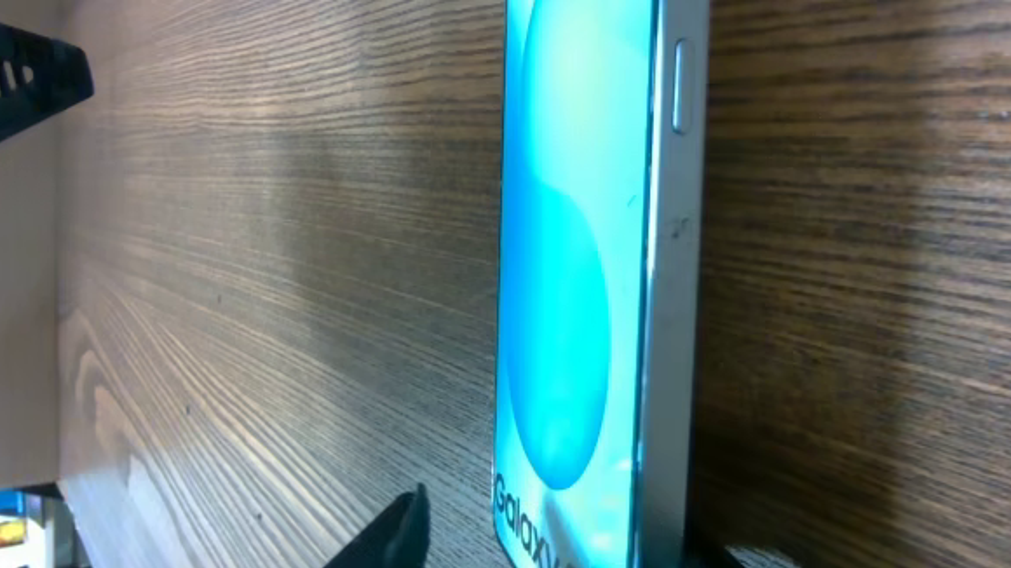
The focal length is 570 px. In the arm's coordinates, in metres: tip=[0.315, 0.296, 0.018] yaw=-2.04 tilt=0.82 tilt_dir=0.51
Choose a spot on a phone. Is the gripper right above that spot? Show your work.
Phone: at (605, 60)
Going straight down, the gripper lands at: (535, 519)
Error right in the image: about 0.017 m
Error up in the image: about 0.070 m
Image right, in the arm's axes = (cos(yaw), sin(yaw)) = (cos(-2.04), sin(-2.04)) = (-0.452, -0.892)
Image up, in the arm's axes = (-sin(yaw), cos(yaw)) = (0.892, -0.452)
Move = error right * image right + error up * image up = 0.017 * (-0.452, -0.892) + 0.070 * (0.892, -0.452) = (0.055, -0.047) m
Target = tip + move = (0.315, 0.296) + (0.055, -0.047) = (0.370, 0.249) m
Distance to move = sqrt(0.055^2 + (-0.047)^2) = 0.072 m
Lined up (within 0.02 m)? 0.072 >= 0.02, so no
